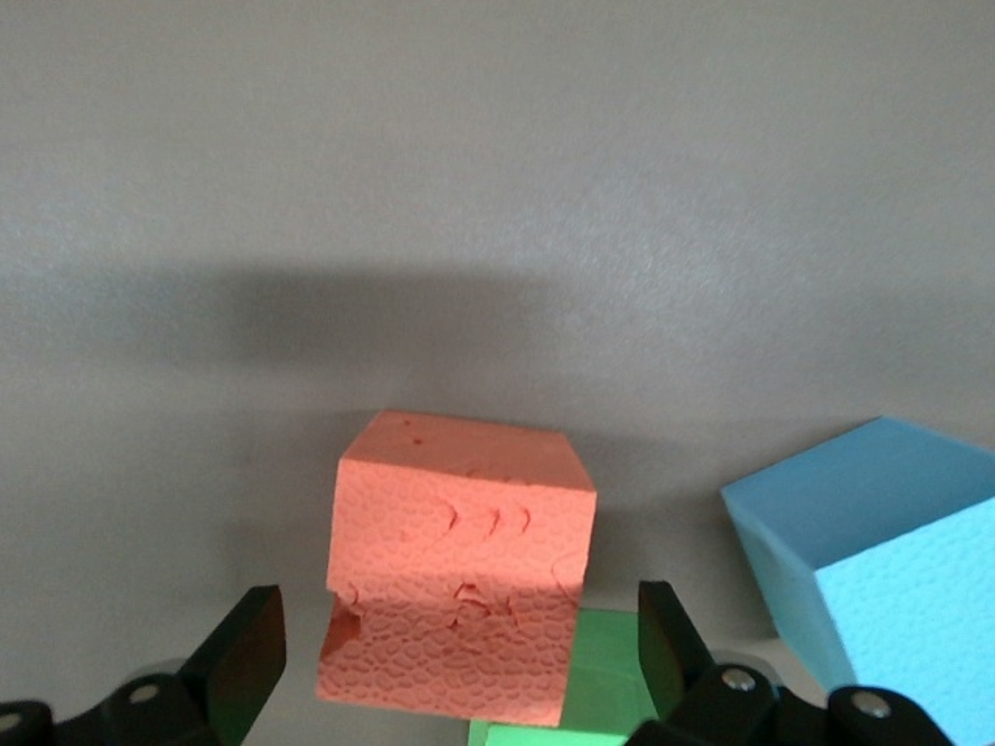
Query: In a photo editor, should I drag the blue block at (868, 529) right or left to bring it horizontally closer to the bright green block at (607, 706)? Answer in JSON.
Result: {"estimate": "left"}
Query: If the arm adds an item to the right end of the row formed by the blue block at (868, 529) and the bright green block at (607, 706), which one does it go next to, the blue block at (868, 529) or the bright green block at (607, 706)? Answer in JSON.
Result: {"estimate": "the blue block"}
